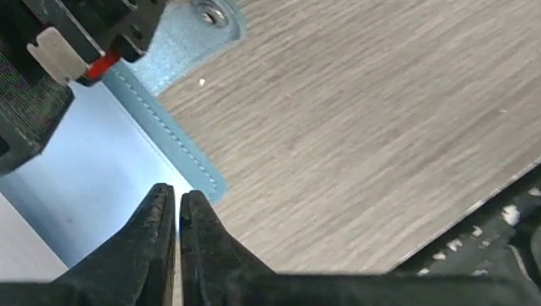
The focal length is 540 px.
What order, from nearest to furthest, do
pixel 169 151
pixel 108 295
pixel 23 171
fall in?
pixel 108 295 → pixel 23 171 → pixel 169 151

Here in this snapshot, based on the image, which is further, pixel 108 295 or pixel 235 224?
pixel 235 224

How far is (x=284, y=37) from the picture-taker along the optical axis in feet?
0.66

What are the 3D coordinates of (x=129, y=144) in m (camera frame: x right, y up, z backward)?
(-0.046, 0.003, -0.170)

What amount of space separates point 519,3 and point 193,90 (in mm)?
150

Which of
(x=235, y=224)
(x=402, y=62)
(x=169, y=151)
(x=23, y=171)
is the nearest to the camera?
(x=23, y=171)

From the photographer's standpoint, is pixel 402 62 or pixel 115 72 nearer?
pixel 115 72

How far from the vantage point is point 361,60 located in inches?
8.48

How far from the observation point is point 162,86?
0.18 m

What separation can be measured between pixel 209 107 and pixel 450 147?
10.8cm

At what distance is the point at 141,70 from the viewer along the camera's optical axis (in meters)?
0.17

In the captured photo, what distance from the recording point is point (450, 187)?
0.793 feet

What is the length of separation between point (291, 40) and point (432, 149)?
78mm

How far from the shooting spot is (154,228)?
10.7 centimetres

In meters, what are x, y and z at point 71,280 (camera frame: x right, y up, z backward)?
(-0.030, -0.019, -0.078)

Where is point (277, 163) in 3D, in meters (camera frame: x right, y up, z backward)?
(0.002, -0.004, -0.205)

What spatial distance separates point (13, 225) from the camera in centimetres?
15.2

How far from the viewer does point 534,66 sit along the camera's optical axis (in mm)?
253

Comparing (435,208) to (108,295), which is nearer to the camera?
(108,295)

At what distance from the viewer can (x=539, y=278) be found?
0.851 feet

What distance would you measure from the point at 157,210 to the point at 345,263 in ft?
0.40
